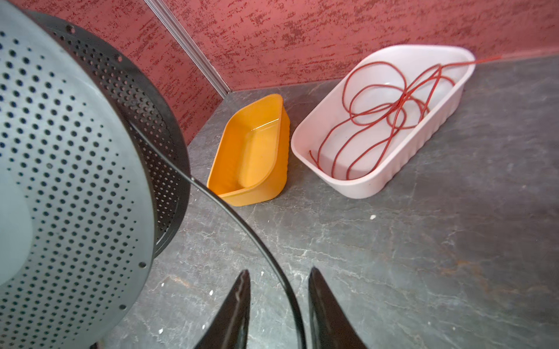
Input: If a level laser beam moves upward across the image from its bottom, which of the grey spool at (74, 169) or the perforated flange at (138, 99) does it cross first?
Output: the grey spool
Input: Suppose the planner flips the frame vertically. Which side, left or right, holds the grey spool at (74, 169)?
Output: left
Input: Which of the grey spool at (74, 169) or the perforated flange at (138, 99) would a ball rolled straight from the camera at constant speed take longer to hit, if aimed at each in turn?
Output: the perforated flange
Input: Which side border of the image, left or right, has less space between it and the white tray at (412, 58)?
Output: right
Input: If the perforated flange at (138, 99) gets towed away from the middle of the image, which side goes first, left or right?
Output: left
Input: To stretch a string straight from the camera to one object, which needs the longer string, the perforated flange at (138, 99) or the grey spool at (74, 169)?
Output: the perforated flange
